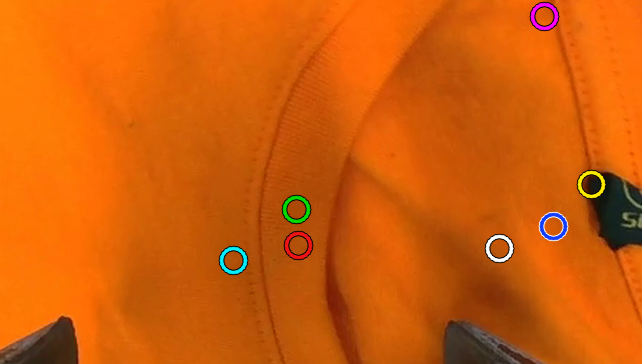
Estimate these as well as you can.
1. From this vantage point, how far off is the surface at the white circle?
It's roughly 14.8 cm from the lens.
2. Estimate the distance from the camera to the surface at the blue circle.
14.8 cm.
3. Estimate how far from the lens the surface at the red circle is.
15.4 cm, roughly.
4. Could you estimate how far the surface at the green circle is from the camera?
It's roughly 15.4 cm from the lens.
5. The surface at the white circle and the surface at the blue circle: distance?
Straight line: 1.3 cm.
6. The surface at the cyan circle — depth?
Maybe 15.7 cm.
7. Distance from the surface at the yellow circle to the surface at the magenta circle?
Estimated: 4.0 cm.
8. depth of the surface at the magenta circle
Somewhere near 14.9 cm.
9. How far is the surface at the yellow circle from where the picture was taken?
14.8 cm or so.
